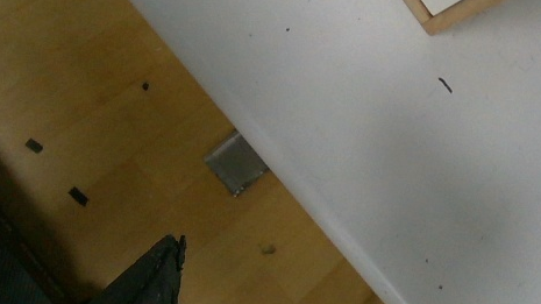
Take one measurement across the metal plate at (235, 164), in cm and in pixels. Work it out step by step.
Physical span ≈ 10.7 cm
Opposite edges: (220, 145), (251, 183)
Span in the image = √((251 − 220)² + (183 − 145)²) = 49 px
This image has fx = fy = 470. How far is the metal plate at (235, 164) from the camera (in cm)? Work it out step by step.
Distance = focal length × physical span ÷ span in the image = 470 × 10.7 ÷ 49 = 102.6 cm
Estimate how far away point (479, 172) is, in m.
0.358
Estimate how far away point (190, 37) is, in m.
0.290
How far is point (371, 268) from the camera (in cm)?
31.8
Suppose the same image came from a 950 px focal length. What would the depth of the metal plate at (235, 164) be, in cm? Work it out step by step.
Distance = focal length × physical span ÷ span in the image = 950 × 10.7 ÷ 49 = 207.4 cm
